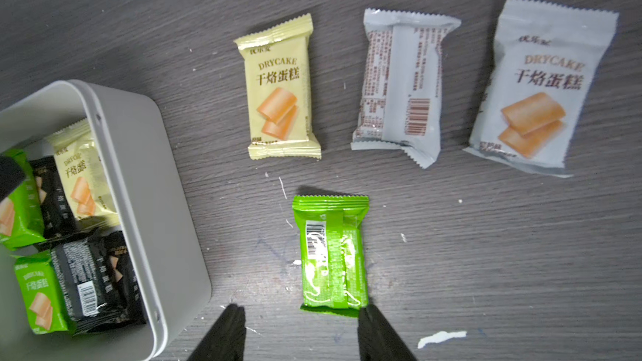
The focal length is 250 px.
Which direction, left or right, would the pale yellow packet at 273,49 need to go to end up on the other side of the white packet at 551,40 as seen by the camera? right
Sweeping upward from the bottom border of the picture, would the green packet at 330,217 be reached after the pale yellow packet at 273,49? no
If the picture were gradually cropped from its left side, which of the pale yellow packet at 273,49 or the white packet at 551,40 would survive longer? the white packet
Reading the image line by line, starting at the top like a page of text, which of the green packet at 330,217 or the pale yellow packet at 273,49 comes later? the green packet
